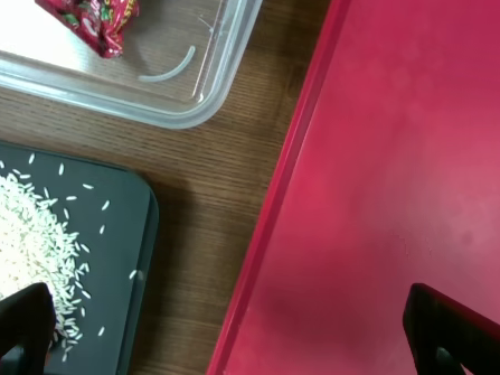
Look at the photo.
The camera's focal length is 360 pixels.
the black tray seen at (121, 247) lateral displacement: left 0.07 meters
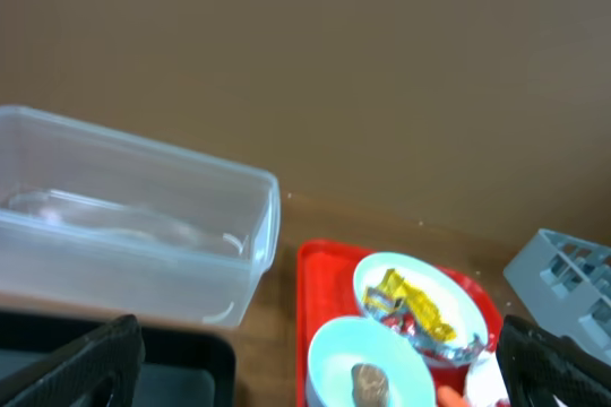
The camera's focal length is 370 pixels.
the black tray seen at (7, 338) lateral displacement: left 0.24 meters
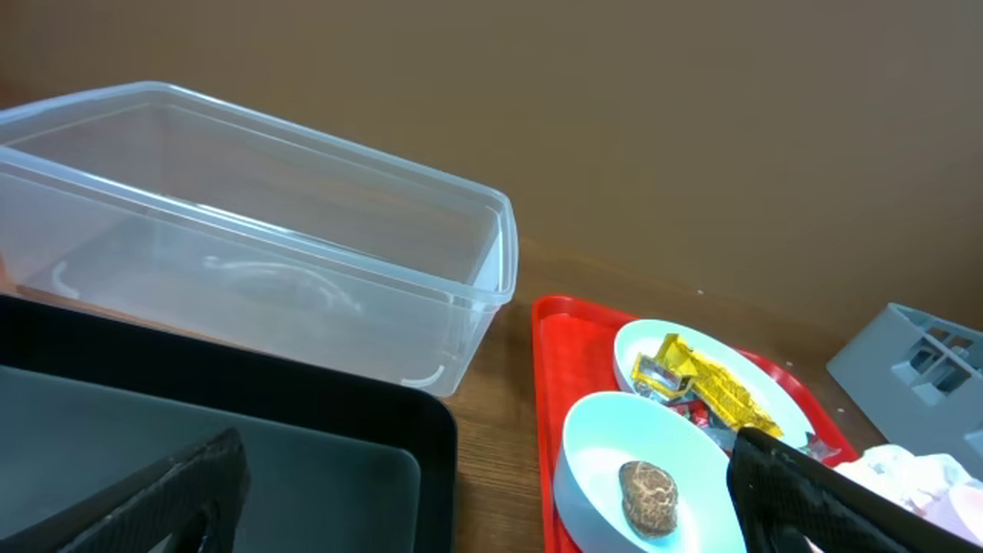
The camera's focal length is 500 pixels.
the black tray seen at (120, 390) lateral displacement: left 0.20 meters
